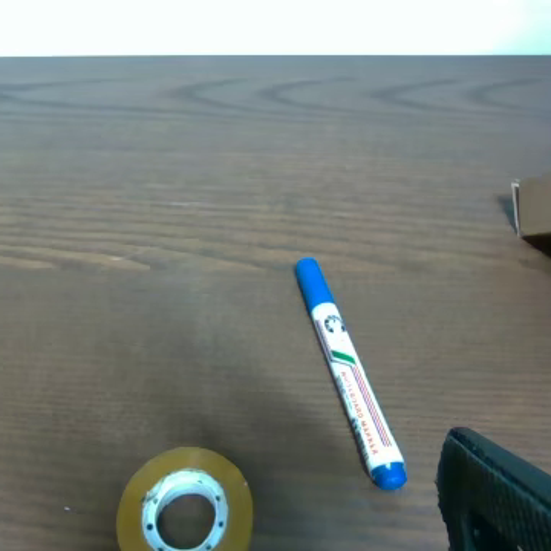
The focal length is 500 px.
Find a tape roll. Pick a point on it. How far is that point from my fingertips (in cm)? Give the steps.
Where the fingertips would meet: pixel (197, 452), depth ≈ 9.5 cm
Tape roll: pixel (187, 472), depth ≈ 21.6 cm
Ahead = object depth - fingertip depth = 21.6 - 9.5 = 12.1 cm
Right of the fingertips ≈ -0.6 cm
Down from the fingertips ≈ 5.1 cm
Straight-line distance = √(ahead² + right² + down²) = √(12.1² + (-0.6)² + 5.1²) = 13.1 cm
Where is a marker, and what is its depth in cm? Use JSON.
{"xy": [371, 427], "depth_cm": 23.1}
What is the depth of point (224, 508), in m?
0.204
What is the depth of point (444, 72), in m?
0.521
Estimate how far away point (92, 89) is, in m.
0.508
